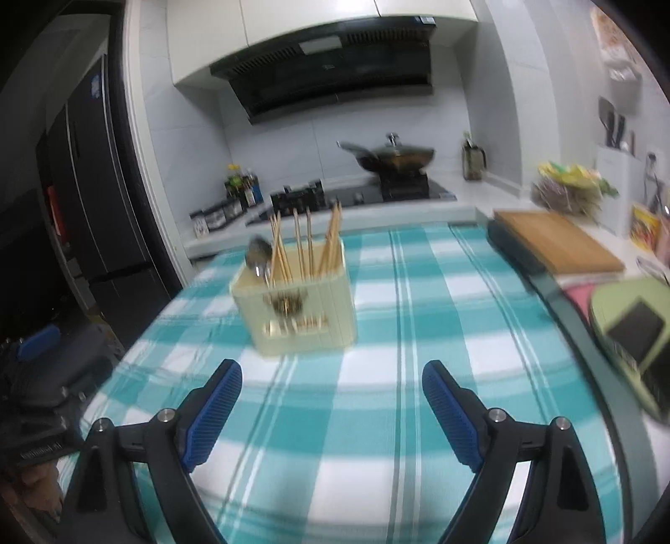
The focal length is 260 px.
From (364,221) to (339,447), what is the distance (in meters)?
0.63

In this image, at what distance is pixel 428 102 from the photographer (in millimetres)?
940

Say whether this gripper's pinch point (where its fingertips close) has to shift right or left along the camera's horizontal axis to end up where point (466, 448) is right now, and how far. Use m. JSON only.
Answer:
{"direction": "right", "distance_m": 0.048}

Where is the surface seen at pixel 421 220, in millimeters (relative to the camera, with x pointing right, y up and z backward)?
(267, 204, -709)

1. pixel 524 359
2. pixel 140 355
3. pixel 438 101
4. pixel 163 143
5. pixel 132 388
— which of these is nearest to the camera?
pixel 524 359

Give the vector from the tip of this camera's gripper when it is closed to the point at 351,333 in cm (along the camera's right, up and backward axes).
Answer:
(2.8, -2.7, -23.7)

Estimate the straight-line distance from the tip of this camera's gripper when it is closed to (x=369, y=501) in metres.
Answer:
0.18

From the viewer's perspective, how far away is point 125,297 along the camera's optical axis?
1045 millimetres

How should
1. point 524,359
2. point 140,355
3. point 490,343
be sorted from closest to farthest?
point 524,359 → point 490,343 → point 140,355

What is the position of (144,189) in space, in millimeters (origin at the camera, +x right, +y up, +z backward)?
(-672, 363, -699)

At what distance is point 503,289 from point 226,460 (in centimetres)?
52.0

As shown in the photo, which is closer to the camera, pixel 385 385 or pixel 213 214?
pixel 385 385

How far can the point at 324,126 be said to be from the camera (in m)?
1.10

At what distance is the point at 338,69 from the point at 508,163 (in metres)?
0.80

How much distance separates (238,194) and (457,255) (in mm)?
1067

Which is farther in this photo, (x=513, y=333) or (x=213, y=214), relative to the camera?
(x=213, y=214)

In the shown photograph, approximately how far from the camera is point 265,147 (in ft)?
3.90

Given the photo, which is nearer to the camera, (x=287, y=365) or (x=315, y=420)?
(x=315, y=420)

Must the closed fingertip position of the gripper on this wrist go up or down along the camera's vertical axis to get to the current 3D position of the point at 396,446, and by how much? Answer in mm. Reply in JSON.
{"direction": "down", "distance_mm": 131}

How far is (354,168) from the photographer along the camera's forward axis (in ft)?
3.93

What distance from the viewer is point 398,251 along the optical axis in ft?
2.04

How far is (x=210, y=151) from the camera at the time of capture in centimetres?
103.6

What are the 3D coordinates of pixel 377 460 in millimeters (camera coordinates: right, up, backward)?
(49, -178, -223)

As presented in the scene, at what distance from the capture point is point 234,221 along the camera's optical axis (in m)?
1.04

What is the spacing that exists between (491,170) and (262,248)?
3.437 feet

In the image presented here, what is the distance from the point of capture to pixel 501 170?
2.563 feet

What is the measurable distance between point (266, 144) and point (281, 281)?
43.45 inches
